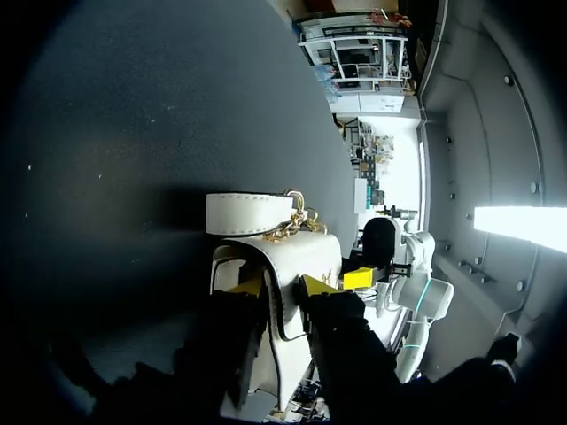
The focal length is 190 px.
Q1. Relative to the camera, is the spot at x=268, y=137 nearer than the spot at x=226, y=111?
Options: Yes | No
A1. No

Q2. Does the gap between the lens and the handbag at x=297, y=252 exceed 6 cm?
Options: Yes | No
A2. Yes

Q3. The spot at x=155, y=204 nearer to the lens than the spot at x=310, y=93?
Options: Yes | No
A3. Yes

Q4. please estimate depth for the spot at x=389, y=328
Options: 201 cm | 398 cm
A4. 398 cm

Q5. From the camera, how far is the spot at x=393, y=182?
Options: 888 cm | 498 cm
A5. 498 cm

